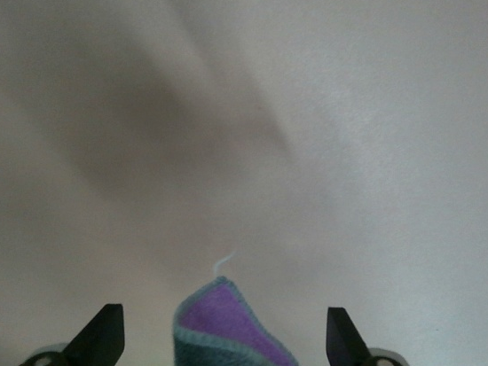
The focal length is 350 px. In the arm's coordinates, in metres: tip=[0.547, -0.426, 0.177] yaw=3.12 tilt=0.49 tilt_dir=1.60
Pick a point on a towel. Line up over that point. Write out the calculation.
Towel: at (230, 362)
Spot straight below the gripper: (226, 325)
Gap right in the image ~ 0.002 m
Gap up in the image ~ -0.001 m
Image right, in the arm's axes = (cos(yaw), sin(yaw)) = (cos(3.12), sin(3.12)) = (-1.000, 0.022)
Image up, in the arm's axes = (-sin(yaw), cos(yaw)) = (-0.022, -1.000)
Move = gap right * image right + gap up * image up = 0.002 * (-1.000, 0.022) + (-0.001) * (-0.022, -1.000) = (-0.002, 0.001) m
Target = tip + move = (0.547, -0.426) + (-0.002, 0.001) = (0.545, -0.425) m
Distance to move = sqrt((-0.002)**2 + 0.001**2) = 0.002 m
Lined up before the move (within 0.02 m)? 0.002 < 0.02, so yes
